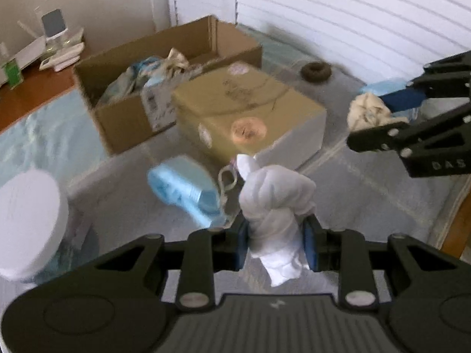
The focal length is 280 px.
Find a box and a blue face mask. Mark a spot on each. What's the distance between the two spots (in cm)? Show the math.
Box: pixel (235, 110), depth ≈ 24.8 cm
Blue face mask: pixel (180, 181), depth ≈ 21.7 cm
Gap in the image plane ≈ 7.3 cm
Depth gap = 24.8 − 21.7 = 3.1 cm
Distance = √(gap in the image plane² + depth gap²) = √(7.3² + 3.1²) = 7.9 cm
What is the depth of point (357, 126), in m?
0.208
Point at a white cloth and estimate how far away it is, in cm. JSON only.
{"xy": [275, 199], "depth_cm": 13.2}
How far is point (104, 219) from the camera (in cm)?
22.7
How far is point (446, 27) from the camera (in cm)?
27.9
